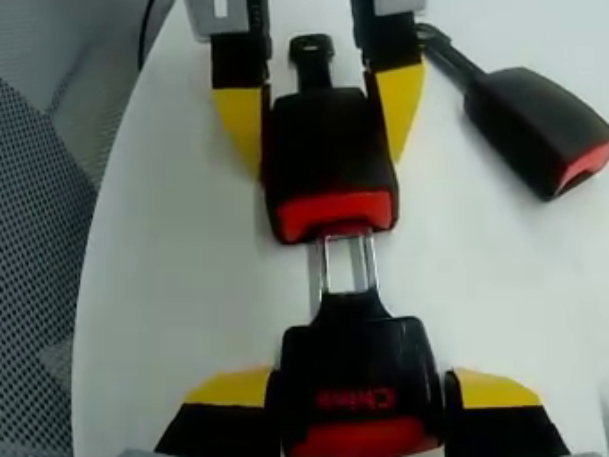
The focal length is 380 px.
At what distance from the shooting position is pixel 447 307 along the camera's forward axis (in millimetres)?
142

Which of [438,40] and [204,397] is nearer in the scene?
[204,397]

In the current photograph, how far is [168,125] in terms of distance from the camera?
216 mm

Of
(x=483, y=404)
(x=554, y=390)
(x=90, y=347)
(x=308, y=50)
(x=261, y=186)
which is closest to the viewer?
(x=483, y=404)

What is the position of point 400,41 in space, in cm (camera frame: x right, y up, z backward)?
(3.8, 7.7, -13.9)

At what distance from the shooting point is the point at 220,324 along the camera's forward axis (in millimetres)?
149

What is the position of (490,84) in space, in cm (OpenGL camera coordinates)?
(9.4, 7.4, -16.7)

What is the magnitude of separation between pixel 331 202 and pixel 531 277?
0.093 m

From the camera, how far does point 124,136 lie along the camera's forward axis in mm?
217

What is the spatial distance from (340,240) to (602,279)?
0.415ft

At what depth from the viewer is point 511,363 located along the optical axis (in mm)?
126

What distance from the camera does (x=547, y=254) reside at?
0.483 ft

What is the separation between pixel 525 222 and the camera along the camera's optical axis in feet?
0.515

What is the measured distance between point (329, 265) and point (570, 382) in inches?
4.46

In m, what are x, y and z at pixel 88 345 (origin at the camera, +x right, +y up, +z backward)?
(-0.099, -0.053, -0.147)

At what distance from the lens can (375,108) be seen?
15.8 cm

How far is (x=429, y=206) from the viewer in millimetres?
168

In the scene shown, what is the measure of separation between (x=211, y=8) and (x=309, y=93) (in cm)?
6.4

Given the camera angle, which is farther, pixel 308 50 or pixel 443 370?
pixel 308 50

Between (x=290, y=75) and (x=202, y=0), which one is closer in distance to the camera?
(x=202, y=0)

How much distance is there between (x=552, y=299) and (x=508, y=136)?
0.267 ft

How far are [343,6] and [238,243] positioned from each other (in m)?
0.219

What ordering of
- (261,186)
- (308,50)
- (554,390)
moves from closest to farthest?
(554,390)
(261,186)
(308,50)
